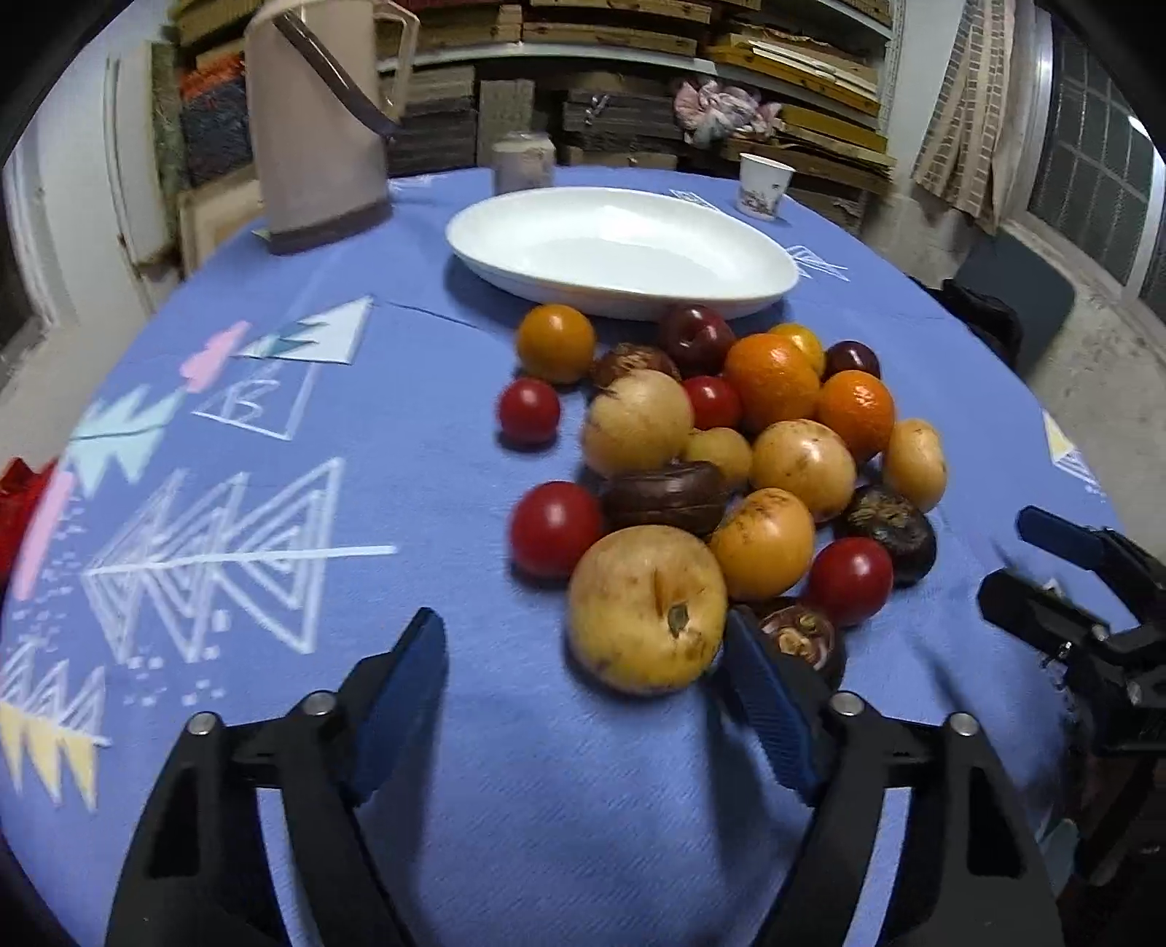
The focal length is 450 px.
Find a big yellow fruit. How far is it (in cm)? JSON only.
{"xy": [646, 596], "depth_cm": 10.8}
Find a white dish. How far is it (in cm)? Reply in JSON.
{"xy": [605, 251], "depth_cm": 32.1}
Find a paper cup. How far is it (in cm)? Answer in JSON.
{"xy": [763, 175], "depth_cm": 42.6}
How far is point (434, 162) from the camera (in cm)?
105.5
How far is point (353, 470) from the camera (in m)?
0.17
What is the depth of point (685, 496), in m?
0.13
